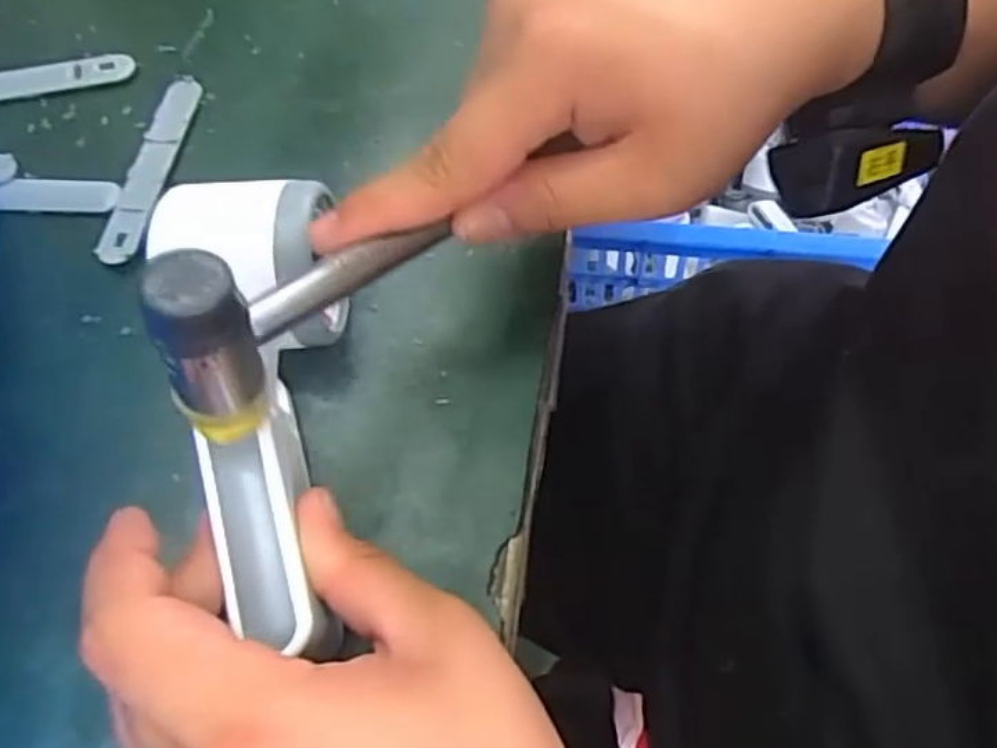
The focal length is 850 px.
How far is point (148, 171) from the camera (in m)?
0.344
